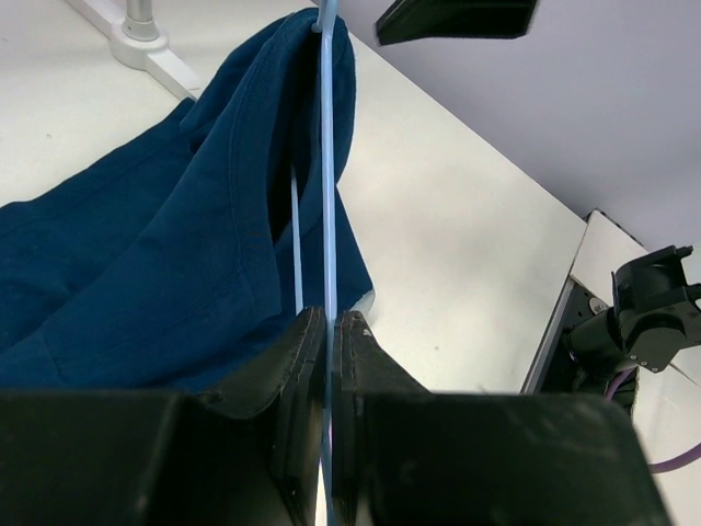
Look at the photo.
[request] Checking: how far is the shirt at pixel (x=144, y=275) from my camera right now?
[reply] About 0.29 meters.
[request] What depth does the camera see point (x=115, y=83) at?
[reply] About 0.44 meters.
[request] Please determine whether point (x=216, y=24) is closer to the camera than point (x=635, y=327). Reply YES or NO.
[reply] NO.
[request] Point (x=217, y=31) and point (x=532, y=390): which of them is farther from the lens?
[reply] Point (x=217, y=31).
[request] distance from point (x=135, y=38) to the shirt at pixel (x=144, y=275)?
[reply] About 0.30 meters.
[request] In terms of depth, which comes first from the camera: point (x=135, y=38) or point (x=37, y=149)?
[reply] Point (x=37, y=149).
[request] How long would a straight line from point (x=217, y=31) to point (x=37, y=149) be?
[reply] About 0.29 meters.
